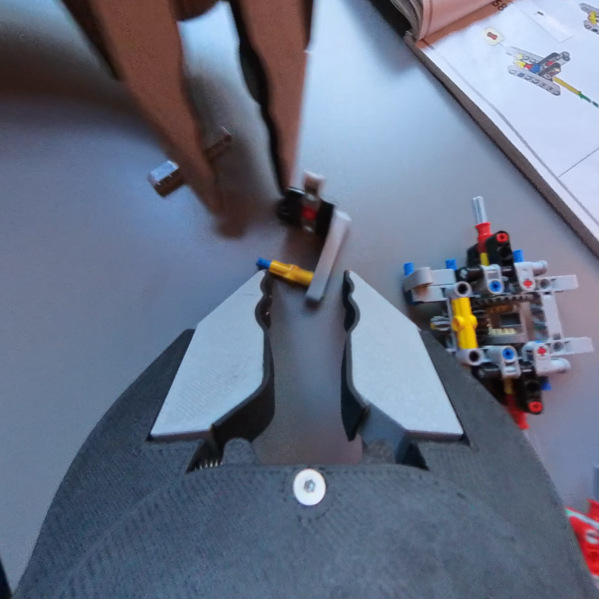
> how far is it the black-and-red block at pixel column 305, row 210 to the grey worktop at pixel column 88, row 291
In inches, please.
4.9 in
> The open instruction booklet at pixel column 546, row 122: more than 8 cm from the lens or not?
Yes
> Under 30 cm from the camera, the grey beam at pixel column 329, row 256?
Yes
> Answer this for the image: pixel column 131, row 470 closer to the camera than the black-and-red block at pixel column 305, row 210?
Yes
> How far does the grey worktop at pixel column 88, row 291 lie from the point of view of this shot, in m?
0.152 m
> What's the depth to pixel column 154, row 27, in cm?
9.7 cm
